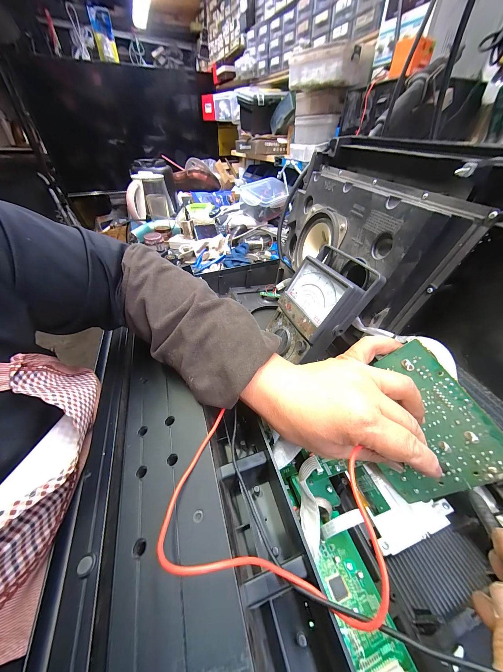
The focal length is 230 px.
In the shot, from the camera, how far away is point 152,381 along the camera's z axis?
11.30 inches

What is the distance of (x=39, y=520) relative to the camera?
0.588 feet

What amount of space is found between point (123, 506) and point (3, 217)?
0.832 feet

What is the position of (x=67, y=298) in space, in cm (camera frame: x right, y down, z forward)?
(-17.8, -3.6, 22.4)

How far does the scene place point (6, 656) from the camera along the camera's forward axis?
0.148 m

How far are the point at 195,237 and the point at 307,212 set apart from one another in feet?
1.686

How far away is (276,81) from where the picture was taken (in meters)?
0.938

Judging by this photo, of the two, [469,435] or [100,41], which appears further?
[100,41]

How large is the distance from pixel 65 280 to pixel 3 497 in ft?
0.558

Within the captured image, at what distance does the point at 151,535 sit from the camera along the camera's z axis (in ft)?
0.577

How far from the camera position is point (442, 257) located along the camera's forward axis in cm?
26.1

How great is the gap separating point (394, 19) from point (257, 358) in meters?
0.759

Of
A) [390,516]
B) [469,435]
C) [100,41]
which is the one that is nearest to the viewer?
[469,435]

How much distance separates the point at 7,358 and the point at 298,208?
19.59 inches

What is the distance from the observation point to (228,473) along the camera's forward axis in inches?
8.43

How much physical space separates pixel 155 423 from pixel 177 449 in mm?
42

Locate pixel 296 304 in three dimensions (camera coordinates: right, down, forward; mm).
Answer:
(68, -47, 351)

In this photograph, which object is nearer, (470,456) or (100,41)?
(470,456)

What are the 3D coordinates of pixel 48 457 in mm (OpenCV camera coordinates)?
(-162, 97, 186)

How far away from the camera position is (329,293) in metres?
0.309

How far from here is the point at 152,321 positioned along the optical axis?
25.0 cm

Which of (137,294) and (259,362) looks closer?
(259,362)

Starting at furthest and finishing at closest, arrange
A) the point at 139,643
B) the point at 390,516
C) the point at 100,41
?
1. the point at 100,41
2. the point at 390,516
3. the point at 139,643
